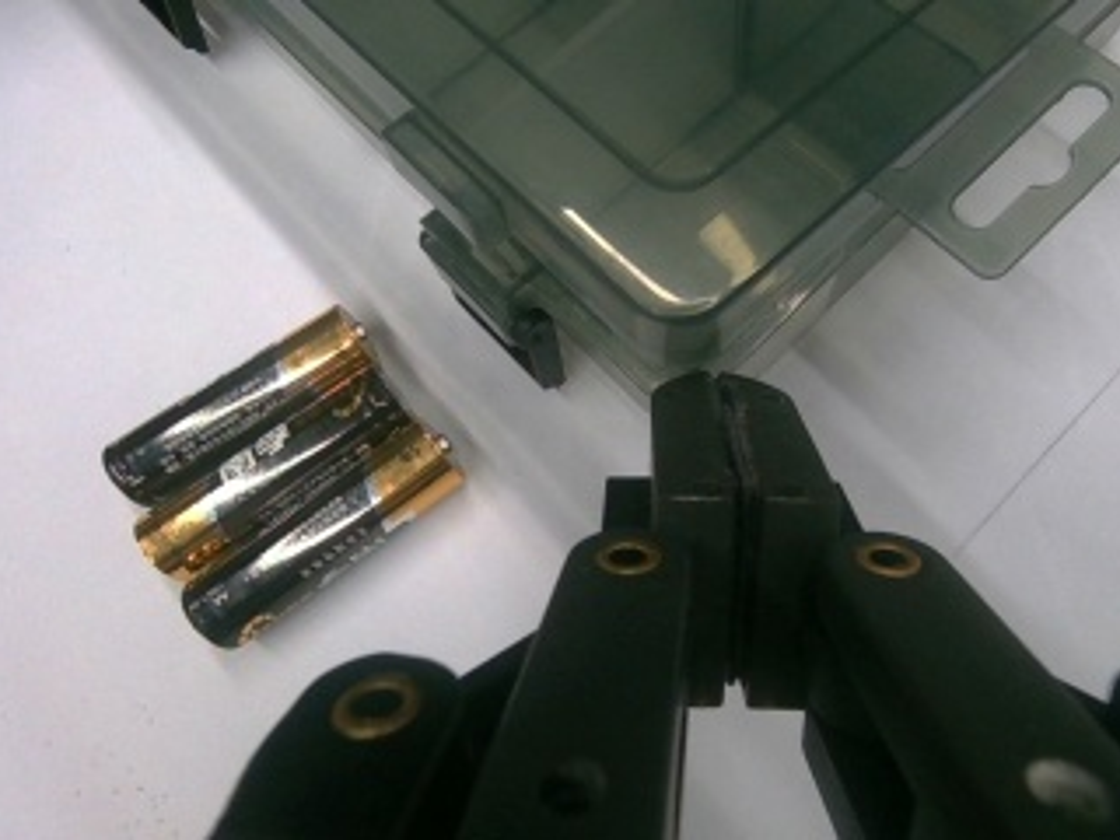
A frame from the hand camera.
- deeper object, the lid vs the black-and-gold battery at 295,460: lid
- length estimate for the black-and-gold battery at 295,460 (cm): 4.8
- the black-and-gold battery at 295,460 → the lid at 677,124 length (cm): 9.9
